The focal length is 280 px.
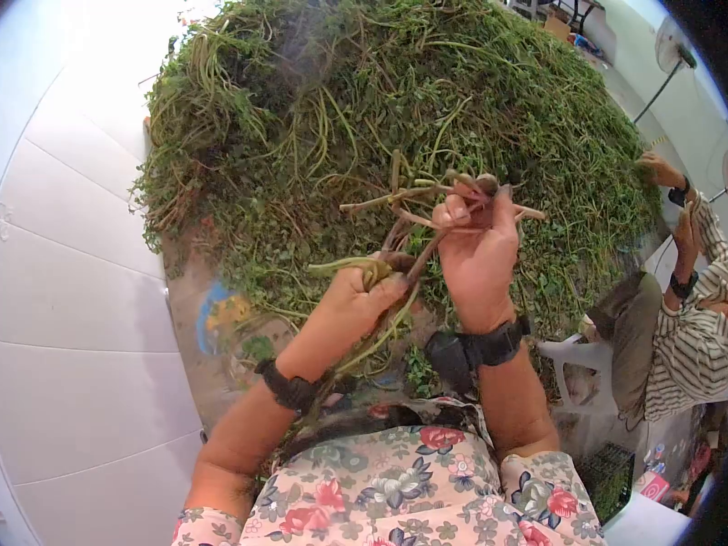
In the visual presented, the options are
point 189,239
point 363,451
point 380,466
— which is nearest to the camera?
point 380,466

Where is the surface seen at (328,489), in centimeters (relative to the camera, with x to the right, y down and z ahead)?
(-2.6, 18.9, 18.9)

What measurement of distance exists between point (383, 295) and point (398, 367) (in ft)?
0.608

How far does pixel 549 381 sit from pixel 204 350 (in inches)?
52.58

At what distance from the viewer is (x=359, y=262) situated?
10.72 inches

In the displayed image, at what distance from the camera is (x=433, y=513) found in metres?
0.152

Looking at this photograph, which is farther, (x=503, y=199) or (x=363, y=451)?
(x=363, y=451)

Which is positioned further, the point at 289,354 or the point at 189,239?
the point at 189,239

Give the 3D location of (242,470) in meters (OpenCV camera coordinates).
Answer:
(-0.125, 0.212, 0.223)

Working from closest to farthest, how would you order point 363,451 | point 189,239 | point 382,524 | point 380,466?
point 382,524
point 380,466
point 363,451
point 189,239

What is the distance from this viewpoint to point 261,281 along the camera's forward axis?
425 millimetres

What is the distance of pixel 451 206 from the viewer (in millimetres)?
241

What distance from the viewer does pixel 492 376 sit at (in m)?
0.249

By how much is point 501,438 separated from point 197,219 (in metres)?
0.604

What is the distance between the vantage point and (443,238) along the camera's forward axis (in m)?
0.262

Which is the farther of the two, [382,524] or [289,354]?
[289,354]

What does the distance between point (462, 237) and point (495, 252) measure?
41 millimetres

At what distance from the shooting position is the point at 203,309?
0.429 meters

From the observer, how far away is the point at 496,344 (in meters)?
0.241

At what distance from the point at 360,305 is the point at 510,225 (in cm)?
15.5

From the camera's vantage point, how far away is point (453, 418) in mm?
322

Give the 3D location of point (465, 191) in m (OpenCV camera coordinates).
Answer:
(0.095, -0.076, 0.242)

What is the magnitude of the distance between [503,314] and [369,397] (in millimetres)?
242
